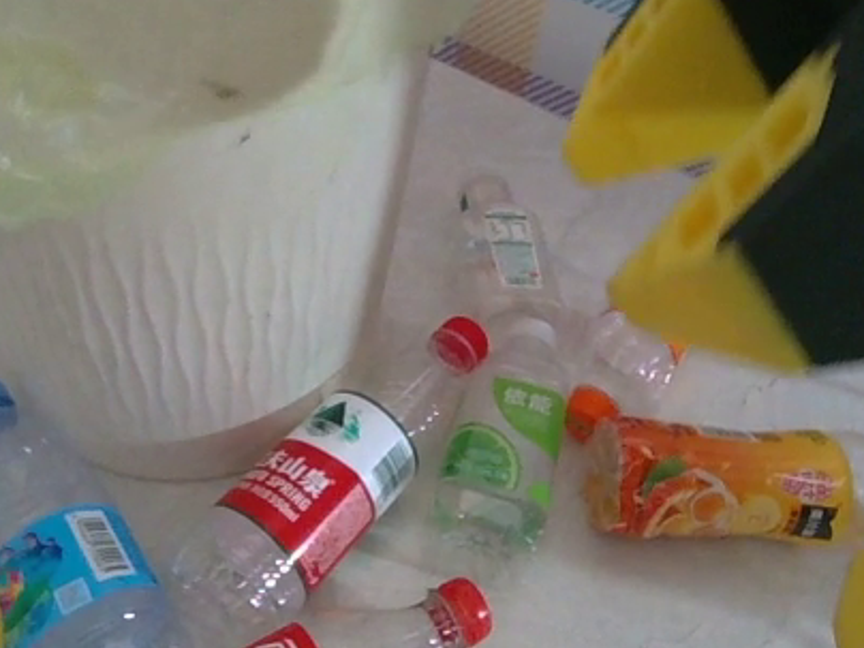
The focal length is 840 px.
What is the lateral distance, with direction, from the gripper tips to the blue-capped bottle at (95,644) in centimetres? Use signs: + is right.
-12.6
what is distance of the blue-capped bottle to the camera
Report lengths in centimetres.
33.3
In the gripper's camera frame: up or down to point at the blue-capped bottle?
down
